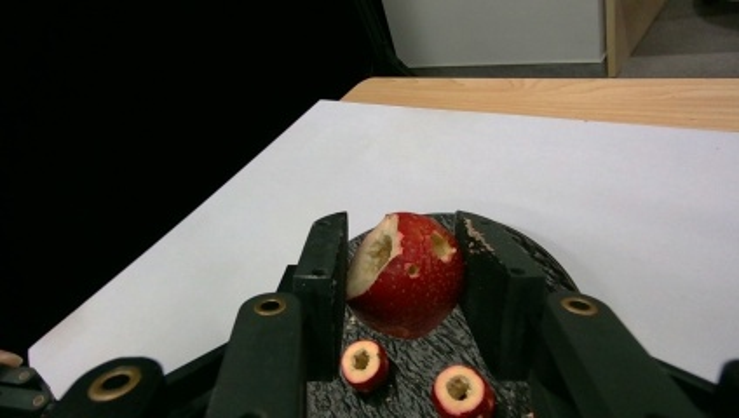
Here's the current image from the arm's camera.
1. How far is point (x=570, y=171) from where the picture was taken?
Around 295 millimeters
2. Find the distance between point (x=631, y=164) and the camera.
Around 274 millimeters
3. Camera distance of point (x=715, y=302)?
Around 195 millimeters
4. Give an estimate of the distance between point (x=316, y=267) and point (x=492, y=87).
Around 431 millimeters
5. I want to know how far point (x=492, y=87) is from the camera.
Around 448 millimeters
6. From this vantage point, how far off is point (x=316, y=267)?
Around 78 millimeters
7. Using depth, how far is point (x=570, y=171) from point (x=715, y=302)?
Around 128 millimeters
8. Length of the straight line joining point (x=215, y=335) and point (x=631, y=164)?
Around 366 millimeters
